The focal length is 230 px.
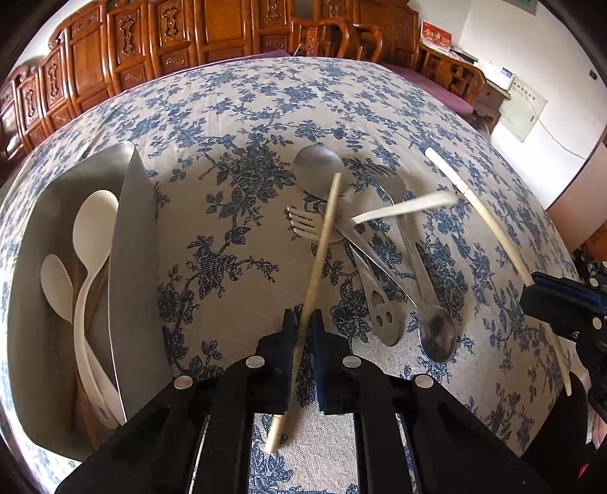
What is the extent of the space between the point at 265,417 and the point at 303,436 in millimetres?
23

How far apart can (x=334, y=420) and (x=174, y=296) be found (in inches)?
4.71

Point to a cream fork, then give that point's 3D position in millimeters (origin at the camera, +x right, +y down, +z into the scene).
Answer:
(304, 222), at (1, -25, 164)

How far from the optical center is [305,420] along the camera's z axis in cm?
10.3

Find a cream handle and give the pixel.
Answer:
(406, 209)

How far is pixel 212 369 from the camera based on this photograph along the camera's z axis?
0.369ft

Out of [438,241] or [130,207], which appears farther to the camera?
[438,241]

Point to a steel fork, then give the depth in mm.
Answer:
(391,179), 192 mm

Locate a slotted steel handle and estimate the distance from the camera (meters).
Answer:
[383,312], 0.137 meters

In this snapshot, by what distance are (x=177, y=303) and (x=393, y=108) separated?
0.38 metres

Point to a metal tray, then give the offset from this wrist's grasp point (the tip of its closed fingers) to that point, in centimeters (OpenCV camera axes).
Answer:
(133,236), offset (-9.7, -4.8, -2.3)

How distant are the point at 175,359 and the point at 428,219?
0.710 ft

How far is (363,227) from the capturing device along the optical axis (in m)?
0.17

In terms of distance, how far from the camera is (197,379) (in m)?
0.11

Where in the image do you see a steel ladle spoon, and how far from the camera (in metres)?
(317, 165), 0.179 metres

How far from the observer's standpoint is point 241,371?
0.07 meters

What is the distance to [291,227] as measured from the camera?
16.2 cm

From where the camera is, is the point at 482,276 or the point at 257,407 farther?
the point at 482,276

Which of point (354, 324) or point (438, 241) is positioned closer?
point (354, 324)

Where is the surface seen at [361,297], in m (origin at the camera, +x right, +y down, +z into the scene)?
(0.036, 0.024, 0.141)

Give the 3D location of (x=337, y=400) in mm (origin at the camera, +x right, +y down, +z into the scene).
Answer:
(11, 46, 66)

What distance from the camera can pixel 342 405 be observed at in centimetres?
6.5

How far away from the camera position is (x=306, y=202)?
175 mm
